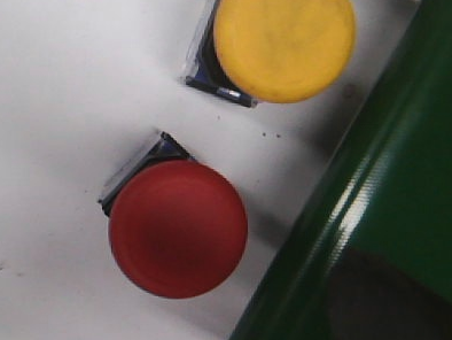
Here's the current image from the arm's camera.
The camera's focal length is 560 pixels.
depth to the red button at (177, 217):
15.2 centimetres
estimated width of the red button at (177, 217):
3.7 centimetres
